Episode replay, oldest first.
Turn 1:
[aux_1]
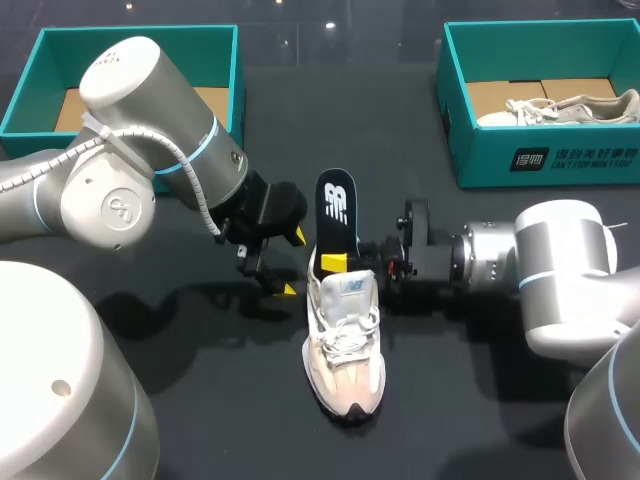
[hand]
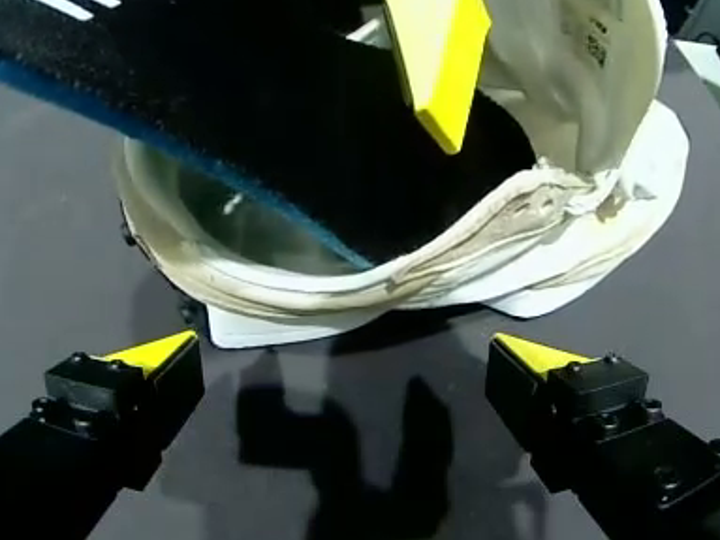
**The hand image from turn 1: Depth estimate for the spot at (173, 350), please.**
10.5 centimetres

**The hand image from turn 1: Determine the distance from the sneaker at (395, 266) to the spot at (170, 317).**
14.0 centimetres

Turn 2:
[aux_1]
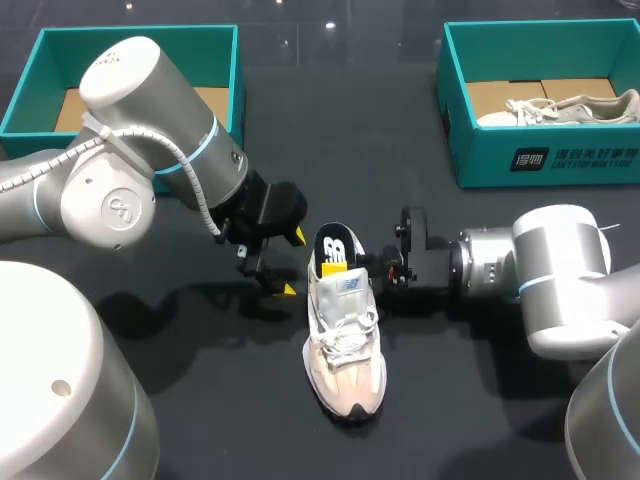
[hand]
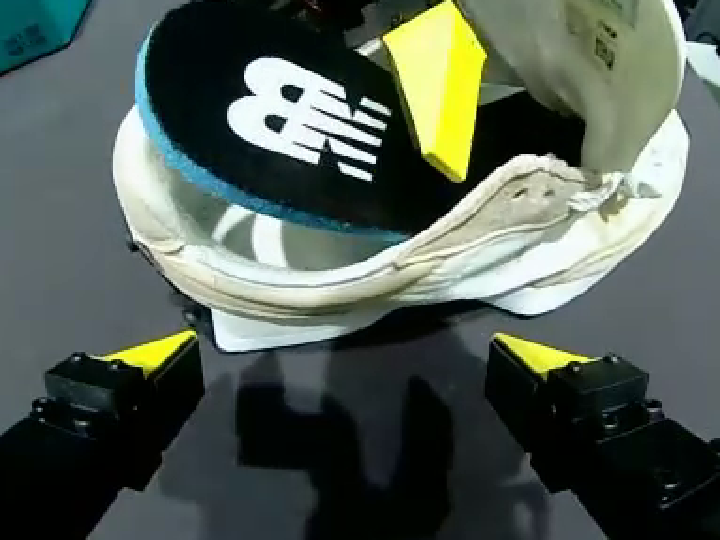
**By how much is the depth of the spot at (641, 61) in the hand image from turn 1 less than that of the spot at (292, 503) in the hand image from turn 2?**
9.9 centimetres

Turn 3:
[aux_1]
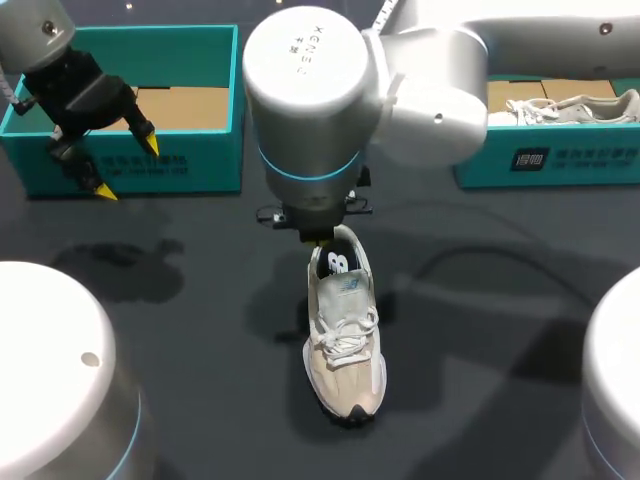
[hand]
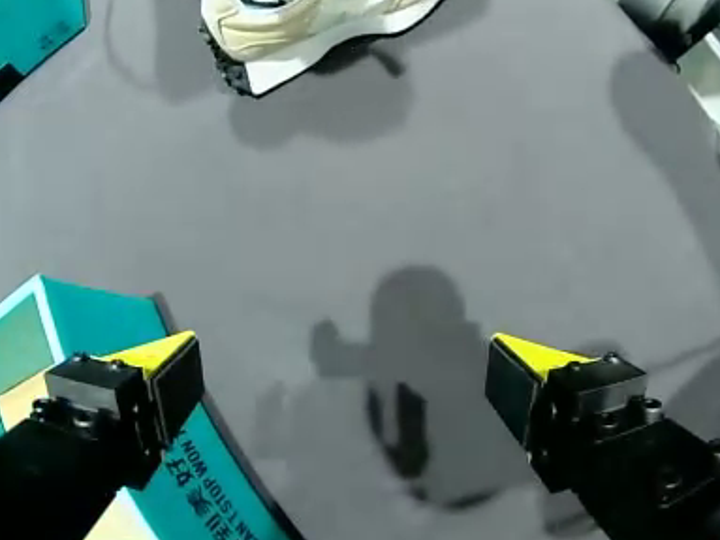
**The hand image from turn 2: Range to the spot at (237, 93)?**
7.2 centimetres

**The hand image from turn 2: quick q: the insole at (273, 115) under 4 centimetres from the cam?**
No

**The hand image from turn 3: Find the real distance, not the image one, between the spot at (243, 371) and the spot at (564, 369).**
27.6 centimetres

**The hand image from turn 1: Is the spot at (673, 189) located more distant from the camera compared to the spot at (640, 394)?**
Yes

